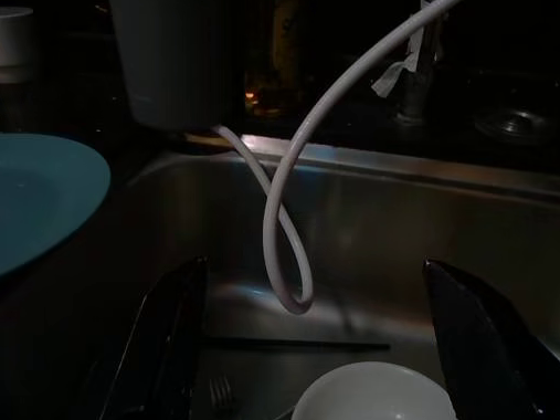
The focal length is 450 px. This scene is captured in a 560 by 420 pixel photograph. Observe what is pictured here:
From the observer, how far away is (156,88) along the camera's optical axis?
0.41m

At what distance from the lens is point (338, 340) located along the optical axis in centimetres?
47.5

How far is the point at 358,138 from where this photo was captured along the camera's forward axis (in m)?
0.43

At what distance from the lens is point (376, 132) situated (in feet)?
1.43

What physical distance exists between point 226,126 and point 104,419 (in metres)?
0.41

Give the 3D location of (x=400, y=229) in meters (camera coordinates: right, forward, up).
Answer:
(0.116, 0.427, -0.018)

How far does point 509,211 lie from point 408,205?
0.286 feet

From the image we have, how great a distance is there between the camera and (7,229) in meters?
0.28

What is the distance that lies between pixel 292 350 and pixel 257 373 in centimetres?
4.2

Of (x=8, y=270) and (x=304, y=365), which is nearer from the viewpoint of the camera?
(x=8, y=270)

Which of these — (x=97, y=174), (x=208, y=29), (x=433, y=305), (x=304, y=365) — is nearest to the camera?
(x=433, y=305)

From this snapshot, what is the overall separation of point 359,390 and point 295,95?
30.0cm

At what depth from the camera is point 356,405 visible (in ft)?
1.33

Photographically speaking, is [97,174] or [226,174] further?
[226,174]

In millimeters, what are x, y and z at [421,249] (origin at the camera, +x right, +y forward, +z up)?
(138, 432, -38)

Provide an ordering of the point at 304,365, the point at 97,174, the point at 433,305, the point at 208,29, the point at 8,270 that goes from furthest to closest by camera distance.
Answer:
1. the point at 304,365
2. the point at 208,29
3. the point at 97,174
4. the point at 8,270
5. the point at 433,305

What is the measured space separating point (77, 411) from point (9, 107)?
498 millimetres

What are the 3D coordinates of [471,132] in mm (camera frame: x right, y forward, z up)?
(187, 431, 76)

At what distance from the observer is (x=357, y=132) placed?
0.44 metres

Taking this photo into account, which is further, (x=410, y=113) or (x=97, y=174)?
(x=410, y=113)

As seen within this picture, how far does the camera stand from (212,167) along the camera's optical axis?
1.465 ft

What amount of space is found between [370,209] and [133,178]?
0.23 m

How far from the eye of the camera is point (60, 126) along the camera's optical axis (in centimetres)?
43.3
